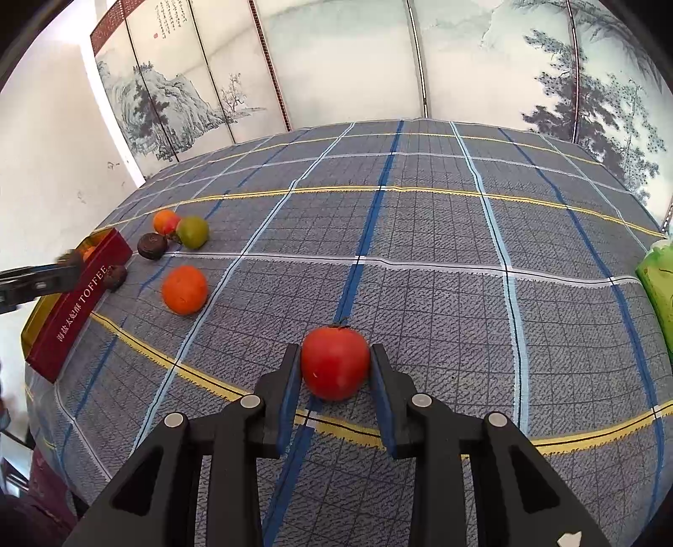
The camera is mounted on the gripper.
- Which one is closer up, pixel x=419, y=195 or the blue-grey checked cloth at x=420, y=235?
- the blue-grey checked cloth at x=420, y=235
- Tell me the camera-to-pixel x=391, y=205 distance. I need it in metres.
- 0.221m
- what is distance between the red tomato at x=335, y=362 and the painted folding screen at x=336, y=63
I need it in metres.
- 0.895m
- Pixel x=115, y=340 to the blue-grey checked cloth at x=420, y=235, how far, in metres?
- 0.288m
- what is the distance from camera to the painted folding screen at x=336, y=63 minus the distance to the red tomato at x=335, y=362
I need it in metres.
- 0.498m
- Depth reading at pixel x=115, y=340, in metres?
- 0.176m
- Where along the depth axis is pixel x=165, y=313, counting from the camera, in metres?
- 0.185m
